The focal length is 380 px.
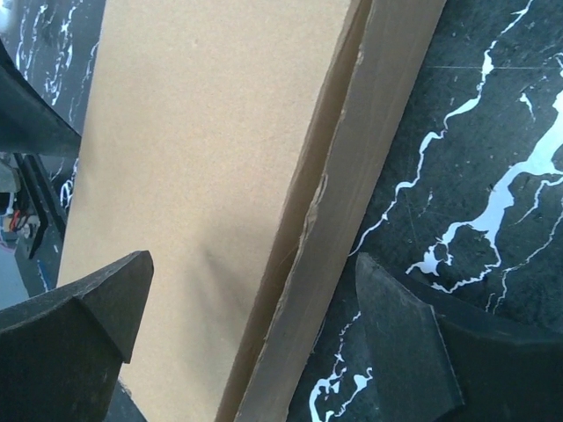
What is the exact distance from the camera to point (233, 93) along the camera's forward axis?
6.20 inches

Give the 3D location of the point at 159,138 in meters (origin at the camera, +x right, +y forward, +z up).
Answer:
(-0.062, 0.192, 0.037)

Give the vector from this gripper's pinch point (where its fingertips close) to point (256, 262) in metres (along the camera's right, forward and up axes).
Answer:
(0.002, 0.000, -0.001)

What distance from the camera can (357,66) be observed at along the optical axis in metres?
0.135

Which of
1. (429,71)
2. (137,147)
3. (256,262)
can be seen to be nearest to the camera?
(256,262)

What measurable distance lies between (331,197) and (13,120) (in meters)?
0.251

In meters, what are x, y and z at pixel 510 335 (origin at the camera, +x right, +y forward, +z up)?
(0.039, 0.066, -0.021)

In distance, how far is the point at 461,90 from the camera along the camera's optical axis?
0.530 ft

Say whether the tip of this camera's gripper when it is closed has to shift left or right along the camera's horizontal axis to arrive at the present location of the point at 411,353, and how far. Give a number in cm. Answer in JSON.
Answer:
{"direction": "right", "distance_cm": 4.4}

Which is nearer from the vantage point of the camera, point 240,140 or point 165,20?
point 240,140

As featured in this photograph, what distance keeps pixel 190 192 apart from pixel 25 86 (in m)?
0.189

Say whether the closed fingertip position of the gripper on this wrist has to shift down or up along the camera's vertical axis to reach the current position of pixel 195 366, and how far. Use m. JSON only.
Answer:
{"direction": "down", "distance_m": 0.052}

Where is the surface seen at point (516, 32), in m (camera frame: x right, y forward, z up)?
(0.091, 0.149, 0.069)

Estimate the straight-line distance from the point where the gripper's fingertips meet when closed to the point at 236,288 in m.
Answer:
0.016

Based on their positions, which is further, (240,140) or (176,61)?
(176,61)

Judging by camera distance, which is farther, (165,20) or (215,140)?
(165,20)

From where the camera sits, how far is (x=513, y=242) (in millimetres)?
149

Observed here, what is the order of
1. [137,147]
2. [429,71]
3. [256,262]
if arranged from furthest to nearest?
1. [137,147]
2. [429,71]
3. [256,262]

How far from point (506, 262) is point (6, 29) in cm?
71.8

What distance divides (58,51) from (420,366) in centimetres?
50.5

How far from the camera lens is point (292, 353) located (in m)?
0.185

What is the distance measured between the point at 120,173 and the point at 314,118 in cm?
13.5

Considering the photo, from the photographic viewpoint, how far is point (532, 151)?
0.477 ft

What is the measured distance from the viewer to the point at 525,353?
5.2 cm

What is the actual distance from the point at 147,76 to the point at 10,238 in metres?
0.476

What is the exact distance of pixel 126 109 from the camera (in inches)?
8.39

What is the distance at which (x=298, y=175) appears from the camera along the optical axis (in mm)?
138
